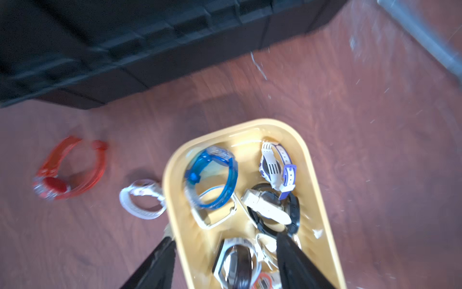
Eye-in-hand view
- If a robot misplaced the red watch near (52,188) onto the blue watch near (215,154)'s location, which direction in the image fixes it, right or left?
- left
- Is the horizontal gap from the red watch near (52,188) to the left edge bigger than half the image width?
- no
